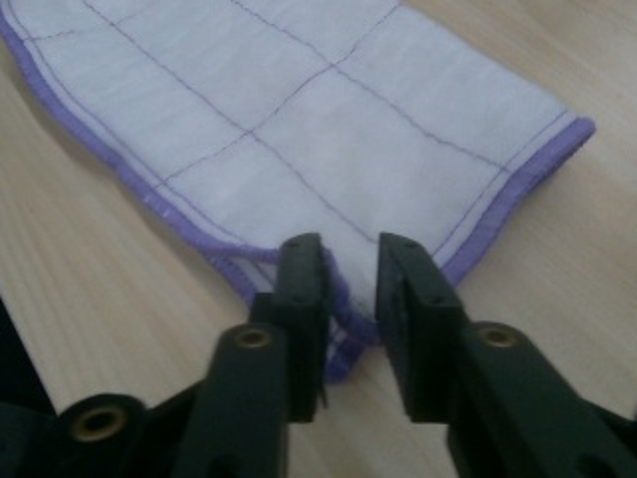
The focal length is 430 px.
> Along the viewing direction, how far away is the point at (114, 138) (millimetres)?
The camera is 168 millimetres from the point at (114, 138).
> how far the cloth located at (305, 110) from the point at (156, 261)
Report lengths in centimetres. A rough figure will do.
That's roughly 8 centimetres.
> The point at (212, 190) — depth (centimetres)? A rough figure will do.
Its depth is about 16 centimetres.
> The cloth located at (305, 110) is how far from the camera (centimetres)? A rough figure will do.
Somewhere near 17 centimetres.
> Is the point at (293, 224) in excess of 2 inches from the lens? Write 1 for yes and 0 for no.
1
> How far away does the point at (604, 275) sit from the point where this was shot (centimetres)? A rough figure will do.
It's about 14 centimetres away.
